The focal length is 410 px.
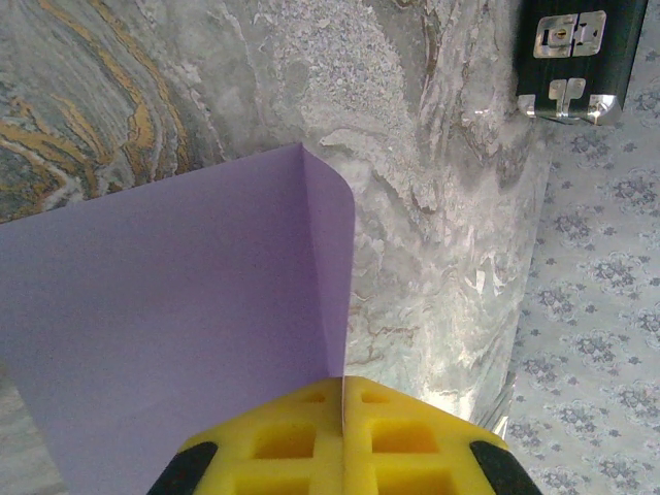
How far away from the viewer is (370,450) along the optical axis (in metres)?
0.062

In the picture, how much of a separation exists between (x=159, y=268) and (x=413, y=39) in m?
0.154

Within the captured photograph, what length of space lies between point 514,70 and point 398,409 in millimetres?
324

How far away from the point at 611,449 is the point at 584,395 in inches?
3.16

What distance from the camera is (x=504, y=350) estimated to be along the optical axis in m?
0.527

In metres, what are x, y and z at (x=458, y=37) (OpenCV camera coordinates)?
(0.069, -0.117, 0.224)

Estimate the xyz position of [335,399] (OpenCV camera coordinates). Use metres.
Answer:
(0.000, 0.029, 0.078)

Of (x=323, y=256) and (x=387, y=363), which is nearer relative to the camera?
(x=323, y=256)

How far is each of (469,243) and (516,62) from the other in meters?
0.146

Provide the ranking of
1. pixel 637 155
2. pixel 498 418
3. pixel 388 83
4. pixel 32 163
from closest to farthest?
pixel 32 163, pixel 388 83, pixel 637 155, pixel 498 418

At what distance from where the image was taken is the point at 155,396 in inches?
4.36

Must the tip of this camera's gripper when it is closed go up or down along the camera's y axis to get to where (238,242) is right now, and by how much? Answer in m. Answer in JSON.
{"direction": "up", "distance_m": 0.037}

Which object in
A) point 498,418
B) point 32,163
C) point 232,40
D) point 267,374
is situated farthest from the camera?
point 498,418

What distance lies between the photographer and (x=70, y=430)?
0.313 feet

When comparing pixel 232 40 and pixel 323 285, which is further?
pixel 323 285

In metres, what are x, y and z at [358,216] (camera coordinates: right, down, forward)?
(0.010, -0.014, 0.179)

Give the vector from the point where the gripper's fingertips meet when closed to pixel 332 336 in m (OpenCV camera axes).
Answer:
(-0.002, 0.004, 0.084)

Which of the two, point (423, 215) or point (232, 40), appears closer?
point (232, 40)

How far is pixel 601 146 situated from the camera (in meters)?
0.542

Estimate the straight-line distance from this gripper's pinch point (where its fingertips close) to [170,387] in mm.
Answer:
52

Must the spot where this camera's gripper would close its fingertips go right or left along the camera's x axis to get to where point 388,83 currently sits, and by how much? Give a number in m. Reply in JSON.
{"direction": "right", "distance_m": 0.022}

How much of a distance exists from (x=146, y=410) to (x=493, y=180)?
1.000 ft

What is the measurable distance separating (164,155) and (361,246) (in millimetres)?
104

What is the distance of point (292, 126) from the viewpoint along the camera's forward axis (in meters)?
0.136

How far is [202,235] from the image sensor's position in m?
0.112

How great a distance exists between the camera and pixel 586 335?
581mm

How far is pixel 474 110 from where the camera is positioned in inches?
10.52
